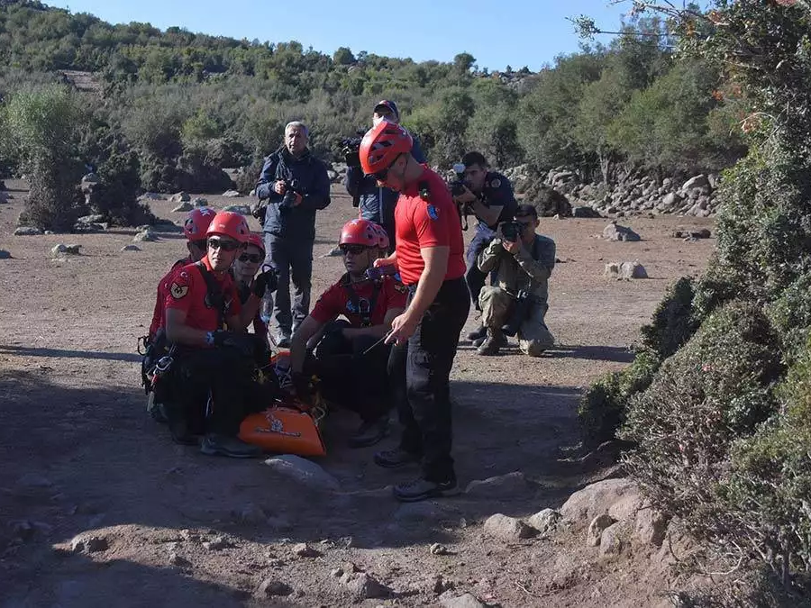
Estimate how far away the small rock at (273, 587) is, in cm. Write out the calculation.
Opposite edges: (257, 588), (292, 588)
Real span ~ 13.3 cm
Apparent span = 292 - 257 = 35 px
Focal length ~ 1100 px
Depth = focal length * real span / apparent span = 1100 * 13.3 / 35 = 418.0 cm
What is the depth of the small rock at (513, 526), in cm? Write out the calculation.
Opposite edges: (483, 522), (535, 536)
Real span ~ 23.2 cm
Apparent span = sqrt((535 - 483)**2 + (536 - 522)**2) = 54 px
Depth = focal length * real span / apparent span = 1100 * 23.2 / 54 = 472.6 cm
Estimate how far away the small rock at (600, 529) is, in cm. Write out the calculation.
Opposite edges: (608, 514), (587, 544)
Real span ~ 14.9 cm
Apparent span = sqrt((608 - 587)**2 + (544 - 514)**2) = 37 px
Depth = focal length * real span / apparent span = 1100 * 14.9 / 37 = 443.0 cm
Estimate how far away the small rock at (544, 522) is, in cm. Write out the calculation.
Opposite edges: (530, 526), (559, 513)
Real span ~ 13.7 cm
Apparent span = sqrt((559 - 530)**2 + (526 - 513)**2) = 32 px
Depth = focal length * real span / apparent span = 1100 * 13.7 / 32 = 470.9 cm
